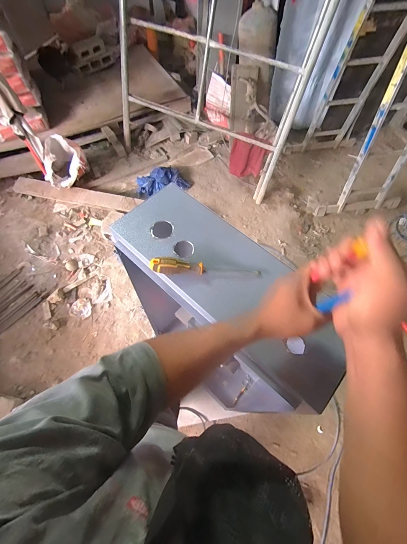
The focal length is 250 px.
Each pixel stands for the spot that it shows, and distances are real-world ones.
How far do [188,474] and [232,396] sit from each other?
1.189 meters

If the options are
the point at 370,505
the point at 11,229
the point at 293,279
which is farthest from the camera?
the point at 11,229

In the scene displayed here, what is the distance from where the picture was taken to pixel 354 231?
185.7cm

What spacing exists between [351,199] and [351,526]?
216.7cm

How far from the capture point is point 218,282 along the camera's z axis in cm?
53.2

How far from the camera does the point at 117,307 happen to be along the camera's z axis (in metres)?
1.589

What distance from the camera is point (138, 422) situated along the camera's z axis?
1.029 feet

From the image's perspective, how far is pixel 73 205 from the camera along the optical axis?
1963 millimetres

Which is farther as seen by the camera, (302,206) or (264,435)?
(302,206)

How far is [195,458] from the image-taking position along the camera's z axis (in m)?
0.259

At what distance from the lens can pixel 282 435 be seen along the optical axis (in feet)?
4.194

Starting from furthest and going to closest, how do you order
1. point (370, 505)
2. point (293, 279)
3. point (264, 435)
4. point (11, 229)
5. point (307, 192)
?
point (307, 192), point (11, 229), point (264, 435), point (293, 279), point (370, 505)

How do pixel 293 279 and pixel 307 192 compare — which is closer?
pixel 293 279

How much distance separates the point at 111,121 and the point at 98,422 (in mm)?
2522

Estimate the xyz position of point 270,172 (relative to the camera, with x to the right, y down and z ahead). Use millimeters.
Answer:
(472, -703, 1780)

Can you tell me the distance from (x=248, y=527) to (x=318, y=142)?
2762mm

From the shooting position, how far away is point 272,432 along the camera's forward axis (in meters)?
1.292

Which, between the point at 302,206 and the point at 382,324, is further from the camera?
the point at 302,206

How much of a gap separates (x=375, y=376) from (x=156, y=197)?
0.559m

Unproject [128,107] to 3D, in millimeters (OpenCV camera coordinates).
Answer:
(-615, -1348, 2061)

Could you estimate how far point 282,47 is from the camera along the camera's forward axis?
2.073 m

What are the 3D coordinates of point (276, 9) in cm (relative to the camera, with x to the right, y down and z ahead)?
(54.3, -196.1, 186.8)

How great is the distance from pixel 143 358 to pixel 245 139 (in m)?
1.837
